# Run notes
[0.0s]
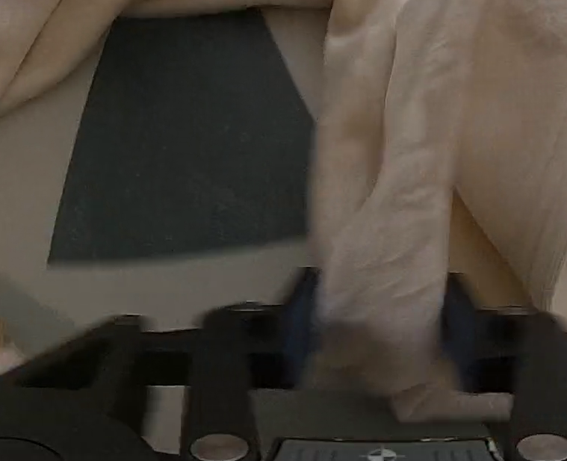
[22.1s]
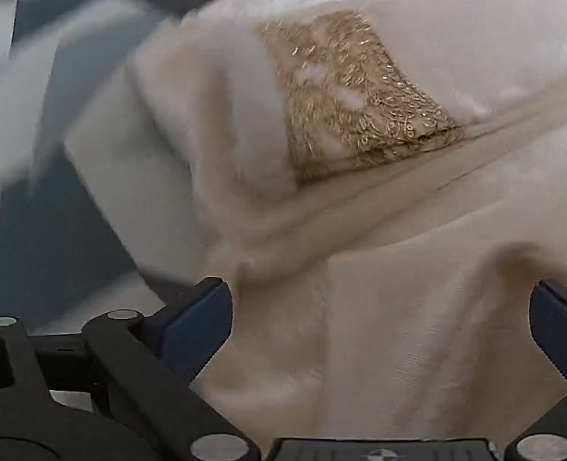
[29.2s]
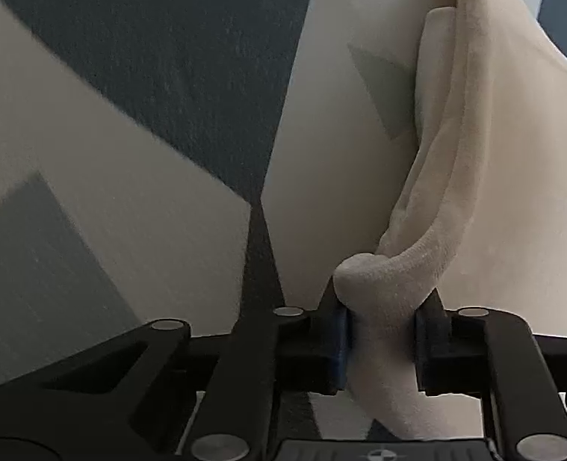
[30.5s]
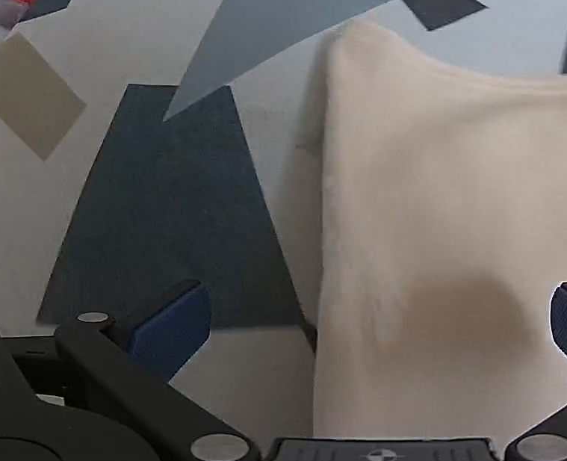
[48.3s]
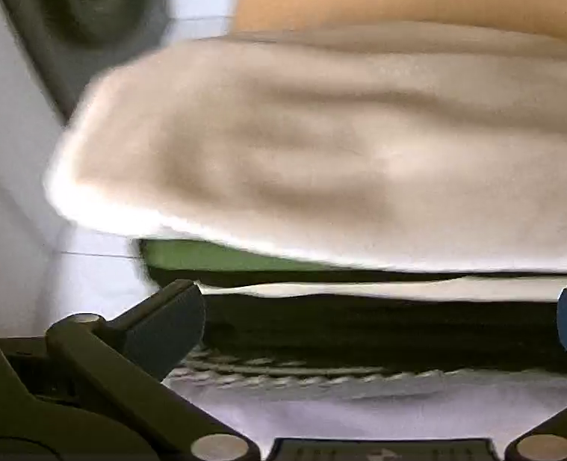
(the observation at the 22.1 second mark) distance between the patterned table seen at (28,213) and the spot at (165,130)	10.2cm
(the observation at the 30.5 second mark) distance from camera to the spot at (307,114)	27.0cm
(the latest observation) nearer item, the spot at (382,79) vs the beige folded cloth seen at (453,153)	the beige folded cloth seen at (453,153)
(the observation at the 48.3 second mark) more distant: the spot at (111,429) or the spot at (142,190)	the spot at (142,190)
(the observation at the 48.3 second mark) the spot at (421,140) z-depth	28.8cm
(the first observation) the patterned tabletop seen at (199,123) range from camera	19.6cm
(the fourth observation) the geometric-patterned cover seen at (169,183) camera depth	24.9cm
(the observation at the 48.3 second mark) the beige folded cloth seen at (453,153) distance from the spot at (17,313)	106.9cm
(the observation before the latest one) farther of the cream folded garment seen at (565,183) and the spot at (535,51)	the spot at (535,51)
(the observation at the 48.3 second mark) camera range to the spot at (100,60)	119.6cm
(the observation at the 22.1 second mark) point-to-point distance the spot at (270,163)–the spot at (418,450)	20.8cm
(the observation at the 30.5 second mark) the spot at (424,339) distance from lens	20.4cm
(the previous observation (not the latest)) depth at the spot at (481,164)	23.9cm
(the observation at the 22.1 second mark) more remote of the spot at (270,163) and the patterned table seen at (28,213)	the patterned table seen at (28,213)
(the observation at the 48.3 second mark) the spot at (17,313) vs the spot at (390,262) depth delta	82.8cm
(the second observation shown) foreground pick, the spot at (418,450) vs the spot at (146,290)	the spot at (418,450)
